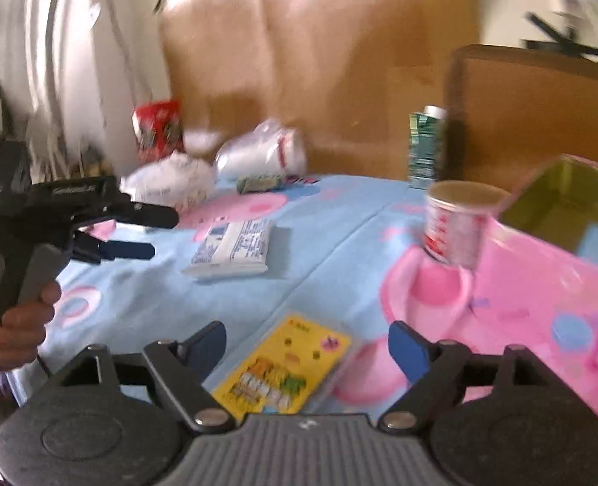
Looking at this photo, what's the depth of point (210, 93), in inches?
27.0 in

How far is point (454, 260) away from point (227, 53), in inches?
25.4 in

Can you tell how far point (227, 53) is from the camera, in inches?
24.1 in

